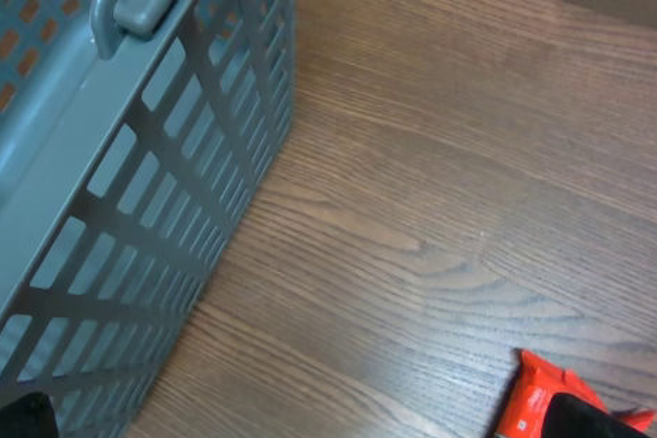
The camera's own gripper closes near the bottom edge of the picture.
[INFO] lateral gap from the fingertips to the grey basket at (58, 143): Left: 0.070 m.
[INFO] the grey basket at (58, 143) approach depth from the gripper tips: 0.067 m.
[INFO] the grey basket at (58, 143) vertical misalignment, end effector frame: Up: 0.042 m.
